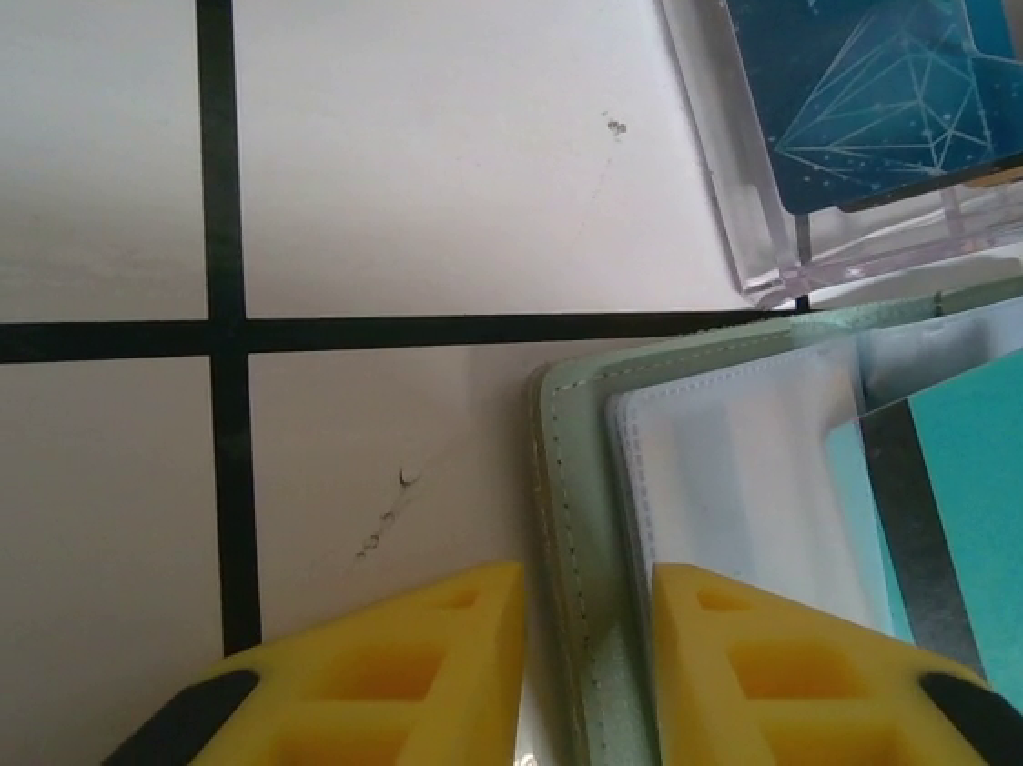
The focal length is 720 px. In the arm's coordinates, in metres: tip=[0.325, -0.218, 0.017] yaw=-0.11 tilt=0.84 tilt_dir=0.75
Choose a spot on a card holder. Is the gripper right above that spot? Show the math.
Card holder: pixel (565, 493)
Where the gripper would land: (566, 588)
Offset right in the image ≈ 0.001 m
Offset up in the image ≈ 0.012 m
Image right, in the arm's axes = (cos(yaw), sin(yaw)) = (cos(-0.11), sin(-0.11)) = (0.994, -0.110)
Image up, in the arm's axes = (-sin(yaw), cos(yaw)) = (0.110, 0.994)
Move = offset right * image right + offset up * image up = 0.001 * (0.994, -0.110) + 0.012 * (0.110, 0.994) = (0.002, 0.012) m
New position = tip + move = (0.325, -0.218) + (0.002, 0.012) = (0.327, -0.206) m
Distance to move = sqrt(0.002^2 + 0.012^2) = 0.012 m
Lined up (within 0.02 m)? 0.012 < 0.02, so yes
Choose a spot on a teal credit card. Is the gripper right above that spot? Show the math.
Teal credit card: pixel (992, 521)
Where the gripper would land: (566, 588)
Offset right in the image ≈ 0.081 m
Offset up in the image ≈ 0.005 m
Image right, in the arm's axes = (cos(yaw), sin(yaw)) = (cos(-0.11), sin(-0.11)) = (0.994, -0.110)
Image up, in the arm's axes = (-sin(yaw), cos(yaw)) = (0.110, 0.994)
Move = offset right * image right + offset up * image up = 0.081 * (0.994, -0.110) + 0.005 * (0.110, 0.994) = (0.081, -0.004) m
New position = tip + move = (0.325, -0.218) + (0.081, -0.004) = (0.406, -0.222) m
Distance to move = sqrt(0.081^2 + (-0.004)^2) = 0.081 m
Lined up (within 0.02 m)? 0.081 >= 0.02, so no
